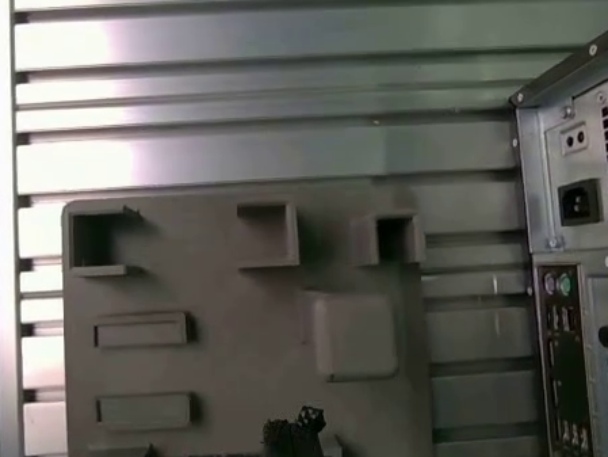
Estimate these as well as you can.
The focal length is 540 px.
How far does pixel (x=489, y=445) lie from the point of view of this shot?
0.337 metres
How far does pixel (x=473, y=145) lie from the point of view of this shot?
0.353 metres
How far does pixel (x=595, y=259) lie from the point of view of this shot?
0.280 metres
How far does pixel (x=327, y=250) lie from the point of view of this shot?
0.331 metres
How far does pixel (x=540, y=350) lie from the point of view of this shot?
0.332 metres
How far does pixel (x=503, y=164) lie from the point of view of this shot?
0.353 metres
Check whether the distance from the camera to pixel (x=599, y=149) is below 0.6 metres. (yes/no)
yes
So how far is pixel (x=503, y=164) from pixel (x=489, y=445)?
0.175 metres
